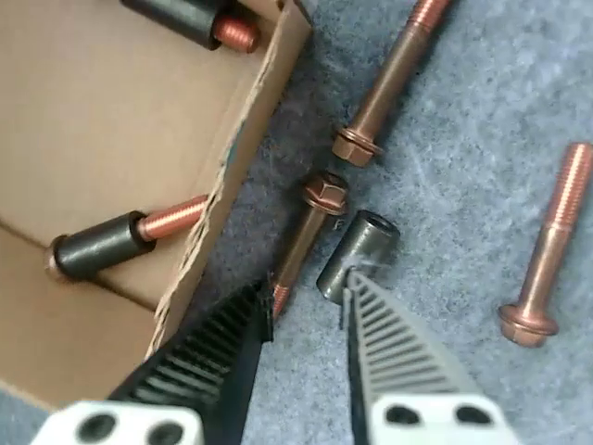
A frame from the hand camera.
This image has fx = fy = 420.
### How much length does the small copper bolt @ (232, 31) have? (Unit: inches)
0.6 in

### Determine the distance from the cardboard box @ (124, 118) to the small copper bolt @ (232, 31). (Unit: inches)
2.2 in

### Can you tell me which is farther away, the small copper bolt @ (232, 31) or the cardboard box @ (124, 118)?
the cardboard box

